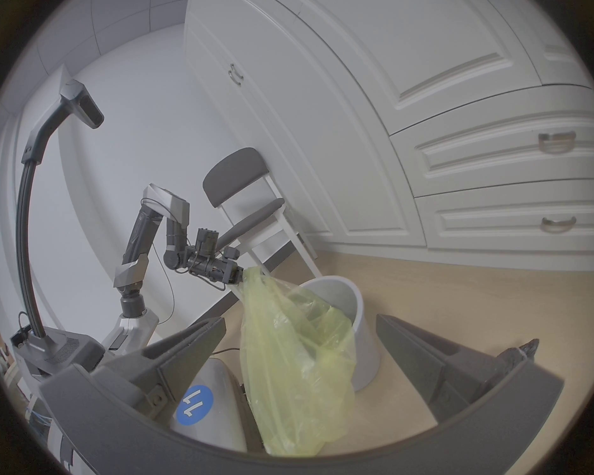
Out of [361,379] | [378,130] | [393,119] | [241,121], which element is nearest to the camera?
[361,379]

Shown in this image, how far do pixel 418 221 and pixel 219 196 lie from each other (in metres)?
0.935

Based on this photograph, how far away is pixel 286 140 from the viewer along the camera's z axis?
62.7 centimetres

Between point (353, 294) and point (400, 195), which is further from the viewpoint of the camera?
point (400, 195)

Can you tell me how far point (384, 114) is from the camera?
1.027 ft

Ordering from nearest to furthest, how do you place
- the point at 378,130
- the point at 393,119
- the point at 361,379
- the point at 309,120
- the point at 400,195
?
the point at 361,379, the point at 393,119, the point at 378,130, the point at 400,195, the point at 309,120

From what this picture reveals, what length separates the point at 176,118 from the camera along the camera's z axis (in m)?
0.814

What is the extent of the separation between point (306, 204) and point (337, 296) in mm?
555

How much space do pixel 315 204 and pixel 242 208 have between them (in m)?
0.603

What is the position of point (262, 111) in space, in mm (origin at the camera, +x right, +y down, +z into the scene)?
(-148, -550, 595)

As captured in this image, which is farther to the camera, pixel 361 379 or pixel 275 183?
pixel 275 183

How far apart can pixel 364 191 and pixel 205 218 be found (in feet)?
3.150

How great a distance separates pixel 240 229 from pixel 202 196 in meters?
0.650

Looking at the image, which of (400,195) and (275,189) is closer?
(400,195)

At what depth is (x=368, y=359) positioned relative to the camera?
0.898 ft

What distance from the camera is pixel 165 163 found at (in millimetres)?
837

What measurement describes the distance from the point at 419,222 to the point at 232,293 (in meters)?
1.173

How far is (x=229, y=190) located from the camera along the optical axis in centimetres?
85.3

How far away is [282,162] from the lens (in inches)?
29.40

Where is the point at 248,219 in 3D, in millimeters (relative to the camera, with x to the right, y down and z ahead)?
(-176, -66, 582)

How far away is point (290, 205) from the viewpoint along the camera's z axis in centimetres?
96.4

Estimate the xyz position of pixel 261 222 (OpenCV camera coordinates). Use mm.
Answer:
(-124, -52, 566)

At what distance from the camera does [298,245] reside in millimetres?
601
